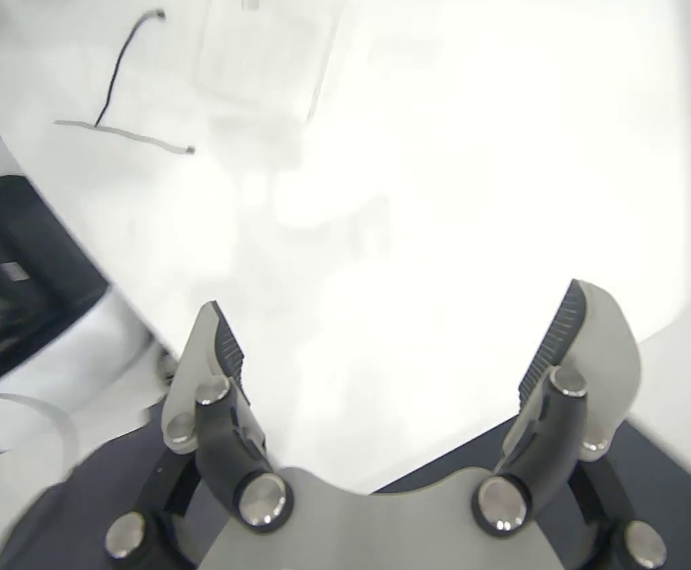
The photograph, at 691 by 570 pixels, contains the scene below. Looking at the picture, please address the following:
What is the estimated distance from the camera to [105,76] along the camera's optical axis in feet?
0.768

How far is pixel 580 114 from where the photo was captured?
0.285 meters

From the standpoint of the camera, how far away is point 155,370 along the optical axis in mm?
1034

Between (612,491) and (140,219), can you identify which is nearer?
(612,491)

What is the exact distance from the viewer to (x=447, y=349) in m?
0.363

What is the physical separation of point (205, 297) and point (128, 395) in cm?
98.1

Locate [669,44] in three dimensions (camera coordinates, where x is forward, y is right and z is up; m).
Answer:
(0.266, 0.320, 0.241)

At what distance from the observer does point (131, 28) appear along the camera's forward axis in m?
0.226

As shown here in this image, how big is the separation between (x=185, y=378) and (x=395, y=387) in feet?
1.015

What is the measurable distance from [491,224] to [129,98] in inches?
12.93

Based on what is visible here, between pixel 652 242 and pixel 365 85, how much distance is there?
38.8 cm

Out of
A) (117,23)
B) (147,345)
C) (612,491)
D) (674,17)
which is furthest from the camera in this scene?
(147,345)

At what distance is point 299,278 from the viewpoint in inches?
12.18

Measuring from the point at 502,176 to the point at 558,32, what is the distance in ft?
0.430

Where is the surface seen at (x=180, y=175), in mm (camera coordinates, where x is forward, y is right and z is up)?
(265, -128, 87)

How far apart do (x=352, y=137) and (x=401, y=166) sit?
0.051 m

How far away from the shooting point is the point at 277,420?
367 mm

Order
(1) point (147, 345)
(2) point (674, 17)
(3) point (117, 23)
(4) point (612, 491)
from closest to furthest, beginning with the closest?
(4) point (612, 491), (3) point (117, 23), (2) point (674, 17), (1) point (147, 345)

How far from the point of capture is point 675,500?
1.363ft

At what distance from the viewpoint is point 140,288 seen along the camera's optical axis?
29.3 cm

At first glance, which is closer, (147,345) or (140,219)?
(140,219)

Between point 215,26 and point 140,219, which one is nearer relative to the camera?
point 215,26

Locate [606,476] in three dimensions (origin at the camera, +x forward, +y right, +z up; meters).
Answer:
(0.067, 0.060, -0.045)
